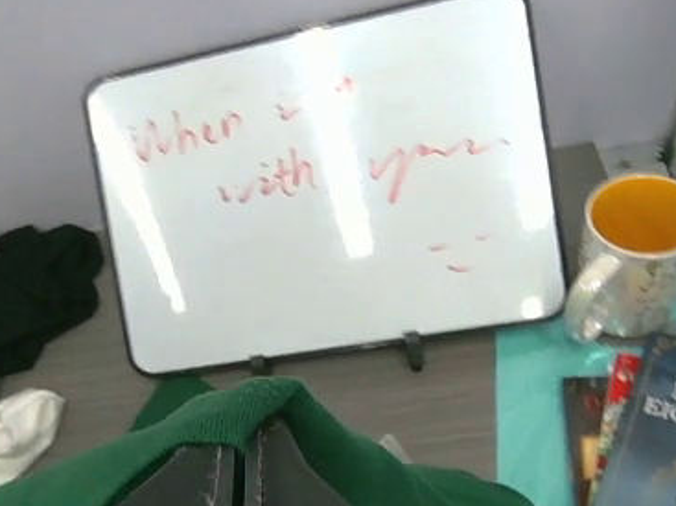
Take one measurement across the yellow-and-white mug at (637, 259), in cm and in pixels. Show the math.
Physical size ≈ 13.7 cm
Edges: (622, 335), (656, 174)
Size in the image = √((656 - 622)² + (335 - 174)²) = 165 px
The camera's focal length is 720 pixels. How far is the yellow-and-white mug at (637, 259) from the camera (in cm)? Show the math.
Distance from the camera = focal length · physical size / size in the image = 720 · 13.7 / 165 = 59.8 cm
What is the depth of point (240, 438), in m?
0.12
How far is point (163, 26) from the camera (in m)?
0.66
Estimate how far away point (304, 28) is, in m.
0.66
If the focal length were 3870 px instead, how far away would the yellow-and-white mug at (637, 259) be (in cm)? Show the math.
Distance from the camera = focal length · physical size / size in the image = 3870 · 13.7 / 165 = 321.3 cm
